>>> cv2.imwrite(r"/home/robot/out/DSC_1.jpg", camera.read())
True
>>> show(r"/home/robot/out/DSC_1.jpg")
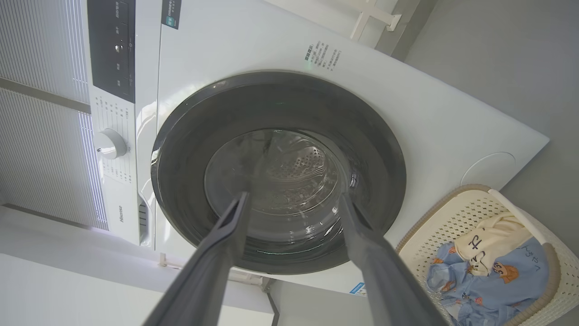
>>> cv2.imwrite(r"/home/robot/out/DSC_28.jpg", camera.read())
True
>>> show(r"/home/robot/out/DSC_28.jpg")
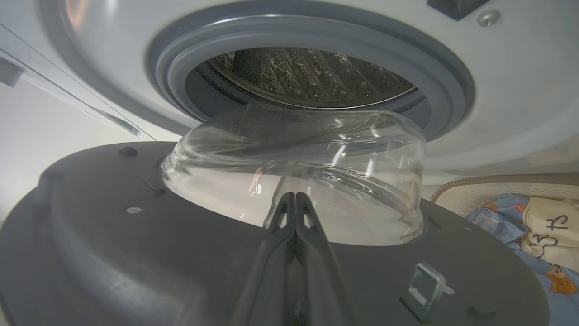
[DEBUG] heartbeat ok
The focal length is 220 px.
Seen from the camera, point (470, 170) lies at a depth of 35 centimeters.
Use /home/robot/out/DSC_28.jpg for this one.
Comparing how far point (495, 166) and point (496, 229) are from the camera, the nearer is point (495, 166).
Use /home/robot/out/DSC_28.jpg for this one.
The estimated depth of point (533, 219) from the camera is 35 centimeters.
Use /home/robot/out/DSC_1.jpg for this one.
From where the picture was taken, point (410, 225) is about 50 centimeters away.
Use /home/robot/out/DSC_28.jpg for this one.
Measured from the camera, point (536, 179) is 31 centimeters away.
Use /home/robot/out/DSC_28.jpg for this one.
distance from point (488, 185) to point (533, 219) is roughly 9 centimeters
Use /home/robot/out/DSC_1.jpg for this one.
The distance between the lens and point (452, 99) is 35 centimeters.
